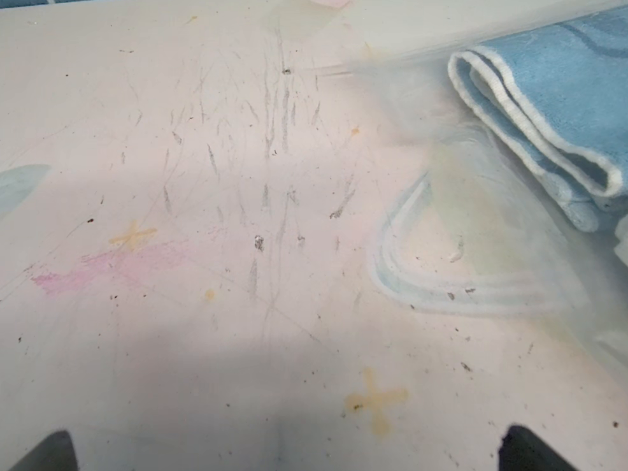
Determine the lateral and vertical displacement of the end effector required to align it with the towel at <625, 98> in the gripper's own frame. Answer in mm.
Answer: right 172 mm, up 29 mm
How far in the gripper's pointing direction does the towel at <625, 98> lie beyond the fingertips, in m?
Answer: 0.15 m
